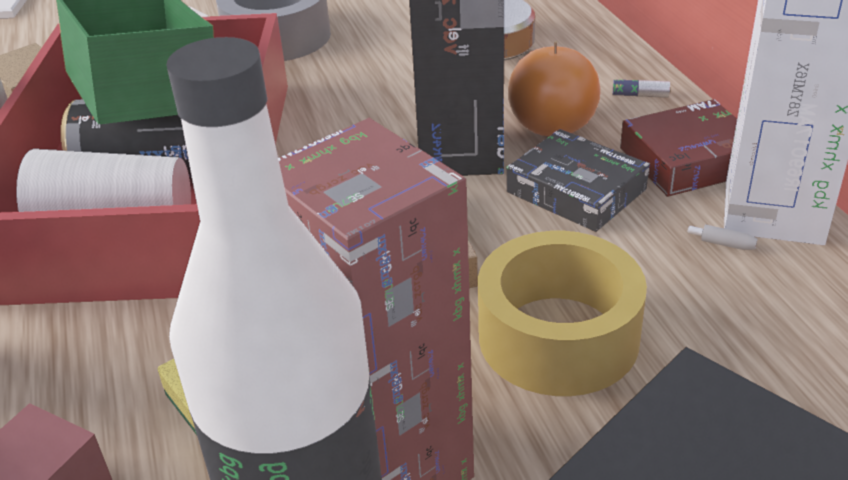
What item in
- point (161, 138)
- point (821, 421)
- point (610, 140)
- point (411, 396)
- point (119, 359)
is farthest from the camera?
point (610, 140)

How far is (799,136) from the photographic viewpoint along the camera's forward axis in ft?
2.118

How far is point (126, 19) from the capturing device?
0.829m

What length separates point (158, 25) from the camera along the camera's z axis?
0.843m

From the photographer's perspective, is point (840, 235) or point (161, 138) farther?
point (161, 138)

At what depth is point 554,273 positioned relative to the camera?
64.8 centimetres

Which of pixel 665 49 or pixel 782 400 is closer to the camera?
pixel 782 400

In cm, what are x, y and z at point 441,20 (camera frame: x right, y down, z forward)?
(1.3, -15.9, 69.9)

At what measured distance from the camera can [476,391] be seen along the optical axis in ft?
1.962

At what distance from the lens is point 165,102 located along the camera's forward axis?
0.722m

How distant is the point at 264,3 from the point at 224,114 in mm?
742

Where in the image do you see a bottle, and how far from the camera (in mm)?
(261, 296), 345 mm

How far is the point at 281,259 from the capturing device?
346mm

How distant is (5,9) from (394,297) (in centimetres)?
82.7

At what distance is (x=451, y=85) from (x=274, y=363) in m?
0.420

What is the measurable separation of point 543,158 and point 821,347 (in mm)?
250

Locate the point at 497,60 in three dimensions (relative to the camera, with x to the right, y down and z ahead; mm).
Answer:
(55, -134, 719)

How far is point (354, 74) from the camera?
929 millimetres

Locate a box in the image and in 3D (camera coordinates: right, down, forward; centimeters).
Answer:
(399,285), at (-1.1, 2.0, 42.4)
